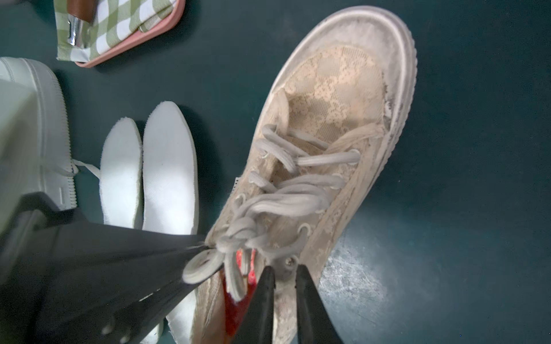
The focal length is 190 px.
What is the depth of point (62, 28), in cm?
27.2
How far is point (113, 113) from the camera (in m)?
0.281
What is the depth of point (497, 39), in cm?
12.9
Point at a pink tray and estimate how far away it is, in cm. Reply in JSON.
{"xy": [138, 37], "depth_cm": 23.7}
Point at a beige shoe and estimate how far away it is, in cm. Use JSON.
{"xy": [331, 121], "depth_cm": 13.4}
